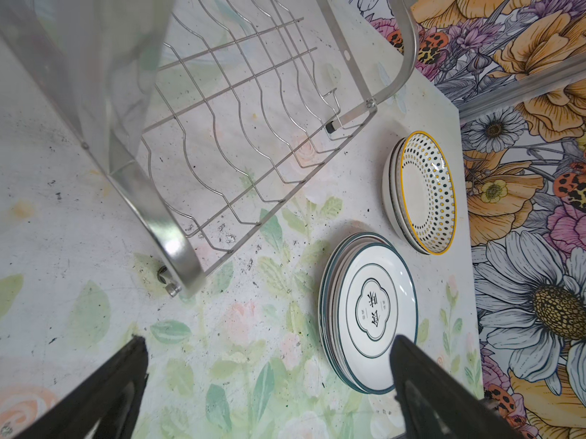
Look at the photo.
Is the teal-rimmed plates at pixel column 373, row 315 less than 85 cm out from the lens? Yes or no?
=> Yes.
